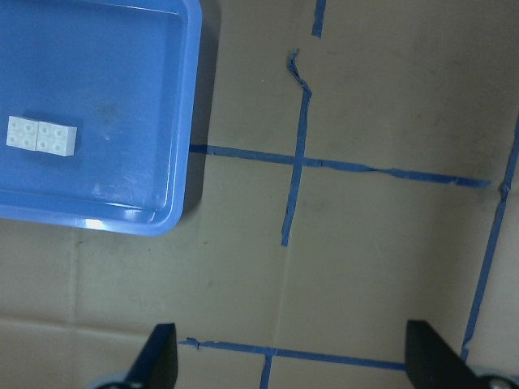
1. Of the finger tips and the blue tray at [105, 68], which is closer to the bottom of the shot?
The finger tips.
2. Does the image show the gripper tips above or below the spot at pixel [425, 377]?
Above.
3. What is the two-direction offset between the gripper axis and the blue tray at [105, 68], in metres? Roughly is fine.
Left by 0.18 m; up by 0.17 m.
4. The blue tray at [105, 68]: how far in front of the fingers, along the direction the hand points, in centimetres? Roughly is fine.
Approximately 27 cm.
